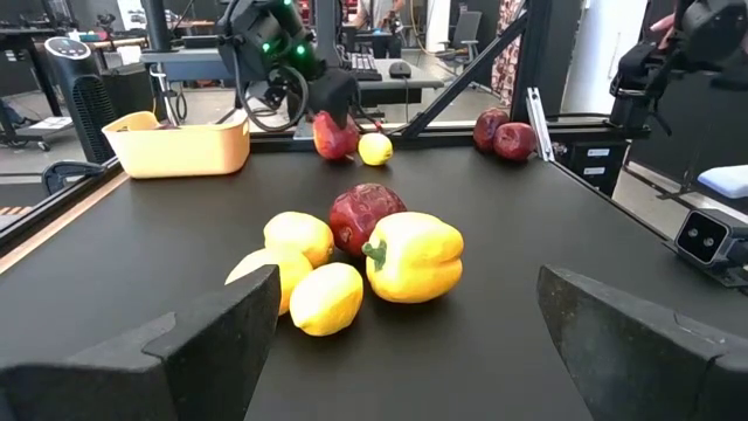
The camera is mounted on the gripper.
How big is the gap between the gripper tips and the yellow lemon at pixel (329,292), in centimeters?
~19.0 centimetres
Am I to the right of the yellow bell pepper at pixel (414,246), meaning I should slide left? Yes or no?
No
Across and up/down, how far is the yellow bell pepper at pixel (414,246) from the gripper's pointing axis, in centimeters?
Right by 1.9 centimetres and down by 7.2 centimetres
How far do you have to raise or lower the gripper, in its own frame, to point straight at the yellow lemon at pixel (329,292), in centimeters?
Down by 9.9 centimetres
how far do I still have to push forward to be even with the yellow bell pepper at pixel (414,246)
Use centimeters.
~17.9 centimetres
